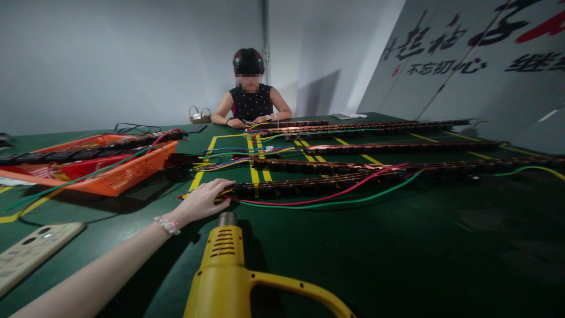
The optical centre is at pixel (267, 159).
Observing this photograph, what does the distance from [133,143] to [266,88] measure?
36.75 inches

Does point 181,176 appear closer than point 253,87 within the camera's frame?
Yes

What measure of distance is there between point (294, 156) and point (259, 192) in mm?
269

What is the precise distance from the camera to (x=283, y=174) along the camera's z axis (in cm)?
45.0

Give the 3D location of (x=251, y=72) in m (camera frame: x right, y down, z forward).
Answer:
(-0.099, -0.728, 0.895)

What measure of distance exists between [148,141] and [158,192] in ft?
0.84

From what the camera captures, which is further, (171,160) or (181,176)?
(171,160)

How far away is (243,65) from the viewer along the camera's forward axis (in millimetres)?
823

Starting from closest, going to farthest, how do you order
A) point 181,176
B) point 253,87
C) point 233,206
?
point 233,206 < point 181,176 < point 253,87

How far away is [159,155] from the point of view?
1.494 feet

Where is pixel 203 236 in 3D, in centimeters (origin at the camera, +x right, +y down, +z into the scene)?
(-11.9, 19.1, 26.5)

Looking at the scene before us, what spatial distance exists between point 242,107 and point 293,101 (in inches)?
62.29

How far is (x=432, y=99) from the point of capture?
0.87 m

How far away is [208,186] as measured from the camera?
1.081 feet

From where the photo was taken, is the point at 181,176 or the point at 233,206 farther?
the point at 181,176

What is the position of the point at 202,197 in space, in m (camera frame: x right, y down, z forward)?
(-0.138, 0.107, 0.303)

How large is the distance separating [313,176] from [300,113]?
248.6 centimetres

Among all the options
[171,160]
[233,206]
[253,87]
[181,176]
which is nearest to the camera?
[233,206]

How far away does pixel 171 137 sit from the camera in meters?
0.50

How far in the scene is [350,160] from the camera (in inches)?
20.22

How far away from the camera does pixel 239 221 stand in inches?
11.39

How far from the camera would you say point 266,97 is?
105.0 centimetres

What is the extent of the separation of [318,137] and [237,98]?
0.75 m
